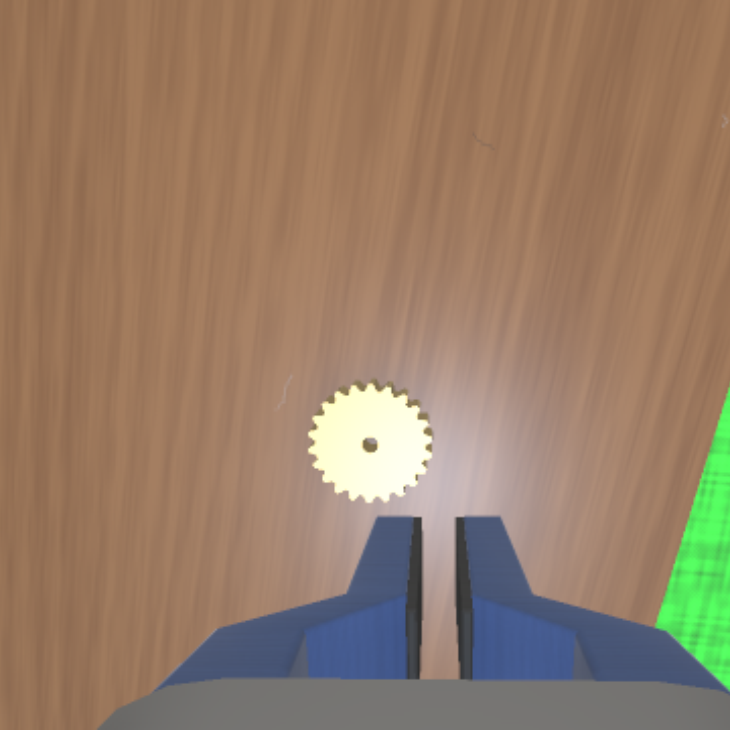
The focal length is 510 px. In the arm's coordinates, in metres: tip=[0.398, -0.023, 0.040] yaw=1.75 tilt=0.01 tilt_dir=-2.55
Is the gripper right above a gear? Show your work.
Gear: pixel (363, 457)
Going straight down, the gripper lands at: (438, 434)
Gap right in the picture ≈ -0.024 m
Gap up in the picture ≈ -0.005 m
Picture right, in the arm's axes = (cos(yaw), sin(yaw)) = (cos(1.75), sin(1.75)) = (-0.178, 0.984)
Picture up, in the arm's axes = (-sin(yaw), cos(yaw)) = (-0.984, -0.178)
Move = gap right × picture right + gap up × picture up = -0.024 × (-0.178, 0.984) + (-0.005) × (-0.984, -0.178) = (0.009, -0.023) m
Goal = tip + move = (0.398, -0.023) + (0.009, -0.023) = (0.407, -0.046) m
Length of the move = √(0.009² + (-0.023)²) = 0.025 m
Lined up (within 0.02 m)? 0.025 ≥ 0.02, so no
